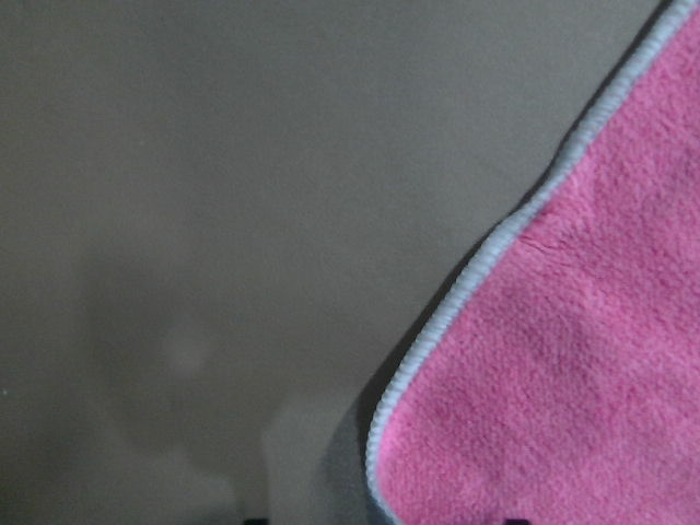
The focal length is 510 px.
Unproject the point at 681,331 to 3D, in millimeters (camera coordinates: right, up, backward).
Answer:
(98, -20, -150)

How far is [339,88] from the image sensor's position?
0.15 meters

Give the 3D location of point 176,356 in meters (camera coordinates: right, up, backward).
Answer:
(-0.054, -0.028, -0.158)

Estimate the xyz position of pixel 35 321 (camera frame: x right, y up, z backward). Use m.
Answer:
(-0.098, -0.017, -0.158)

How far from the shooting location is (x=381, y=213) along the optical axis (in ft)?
0.50

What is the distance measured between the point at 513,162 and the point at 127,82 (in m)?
0.12

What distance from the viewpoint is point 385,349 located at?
0.16 meters

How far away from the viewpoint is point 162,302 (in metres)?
0.16

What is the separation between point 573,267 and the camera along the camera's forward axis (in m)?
0.15

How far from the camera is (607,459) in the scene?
0.15 m

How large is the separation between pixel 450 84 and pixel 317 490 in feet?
0.43

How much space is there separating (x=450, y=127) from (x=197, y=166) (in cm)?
7.6

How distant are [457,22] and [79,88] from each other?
0.11 meters

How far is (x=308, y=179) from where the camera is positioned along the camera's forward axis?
6.02 inches

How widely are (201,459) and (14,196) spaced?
0.327 ft

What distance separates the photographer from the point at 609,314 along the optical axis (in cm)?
15.0

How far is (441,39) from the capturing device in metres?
0.15

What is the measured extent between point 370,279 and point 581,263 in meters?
0.06
